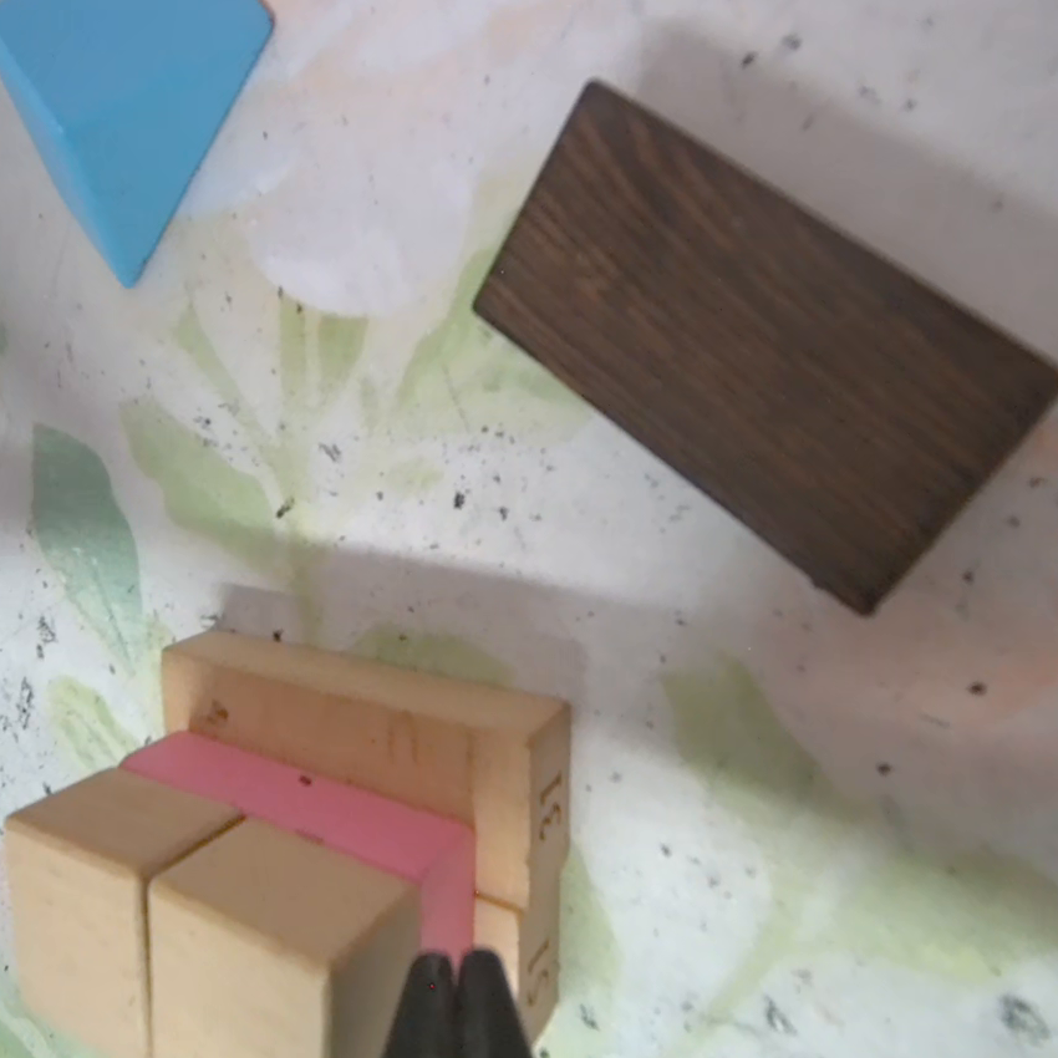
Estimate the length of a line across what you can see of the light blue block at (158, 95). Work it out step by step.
Real size ≈ 4.0 cm
Edges: (41, 155), (266, 40)
Apparent size = √((266 − 41)² + (155 − 40)²) = 253 px
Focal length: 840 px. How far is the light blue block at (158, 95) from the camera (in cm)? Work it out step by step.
Distance = focal length × real size ÷ apparent size = 840 × 4.0 ÷ 253 = 13.3 cm
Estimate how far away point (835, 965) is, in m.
0.11
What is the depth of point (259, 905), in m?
0.10
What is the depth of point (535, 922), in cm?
12.4
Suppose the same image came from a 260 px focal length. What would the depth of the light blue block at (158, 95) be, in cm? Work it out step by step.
Distance = focal length × real size ÷ apparent size = 260 × 4.0 ÷ 253 = 4.1 cm
